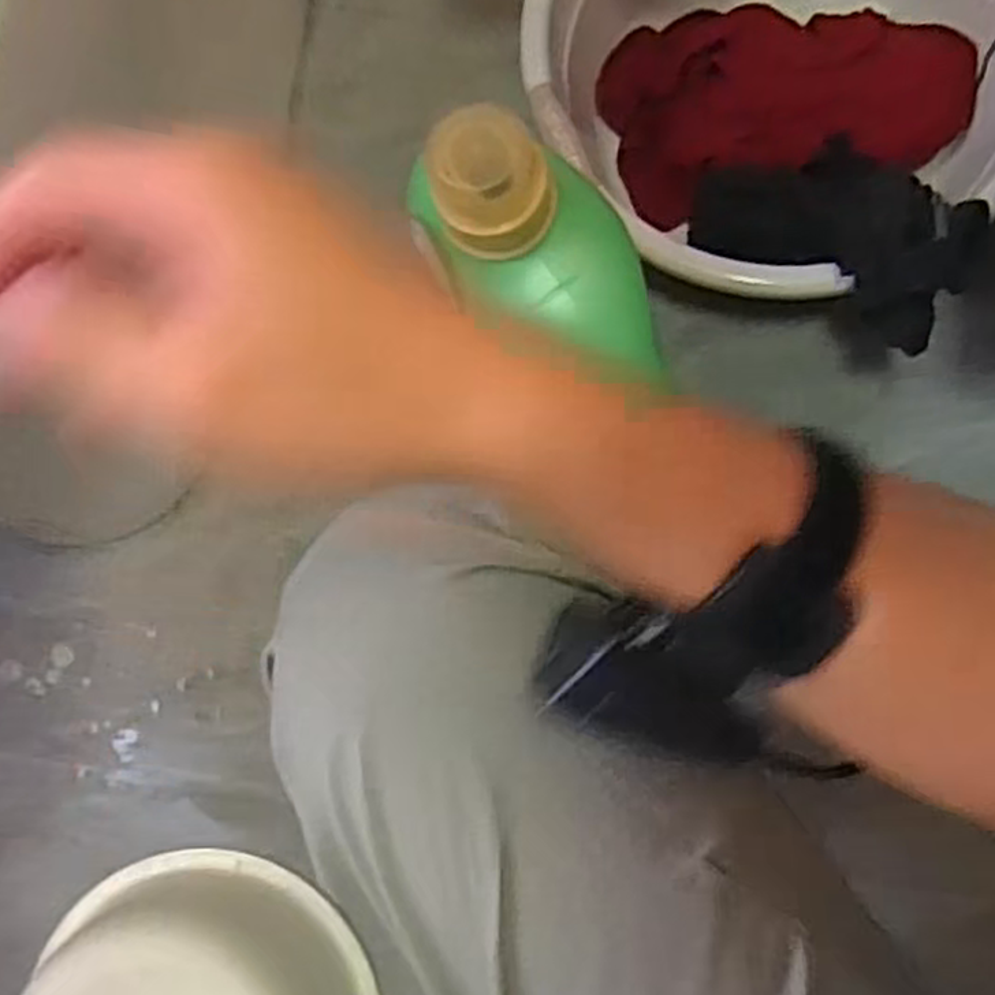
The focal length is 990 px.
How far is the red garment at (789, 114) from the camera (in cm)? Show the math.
Edge pixels: (617, 144), (977, 51)
Physical size: about 30.6 cm
Size in pixels = sqrt((977 - 617)^2 + (144 - 51)^2) = 372 px
Depth = focal length * physical size / size in pixels = 990 * 30.6 / 372 = 81.4 cm
